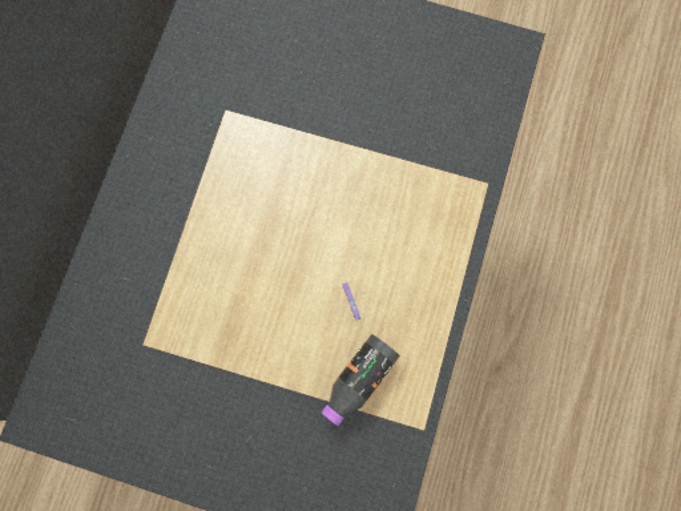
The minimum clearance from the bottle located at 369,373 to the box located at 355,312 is 29mm.
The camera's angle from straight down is 11°.
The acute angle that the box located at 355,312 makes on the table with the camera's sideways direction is 69°.
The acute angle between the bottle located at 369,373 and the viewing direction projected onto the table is 38°.
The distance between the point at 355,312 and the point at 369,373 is 97mm.
